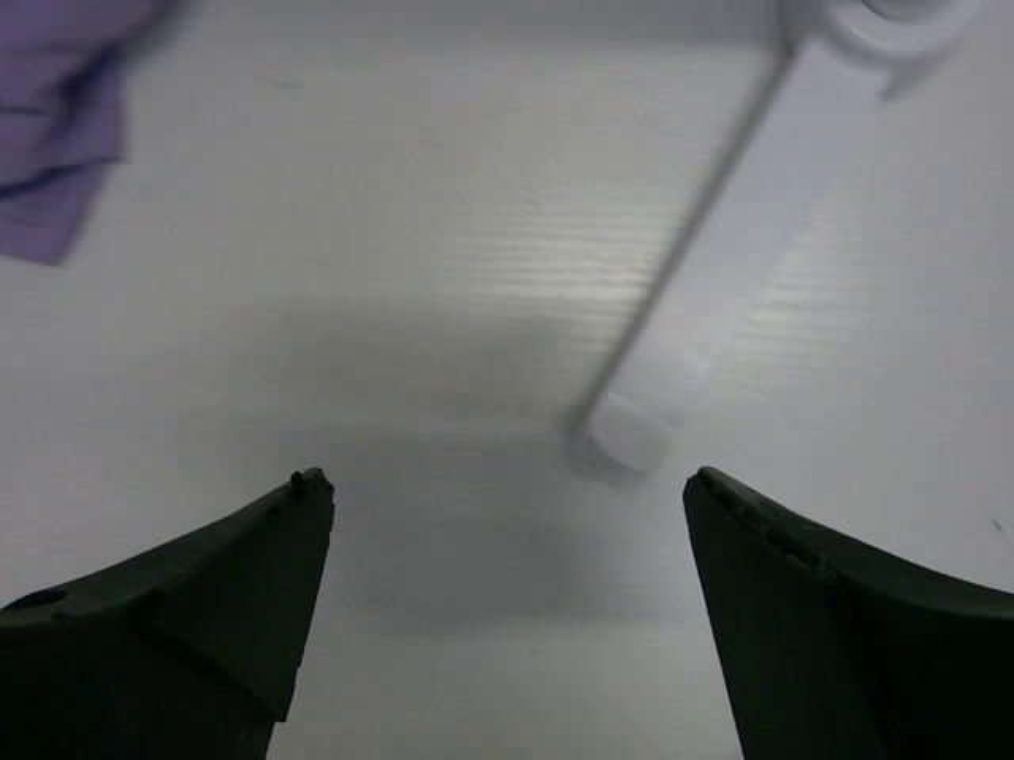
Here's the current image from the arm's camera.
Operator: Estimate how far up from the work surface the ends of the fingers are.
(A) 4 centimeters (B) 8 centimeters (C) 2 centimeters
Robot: B
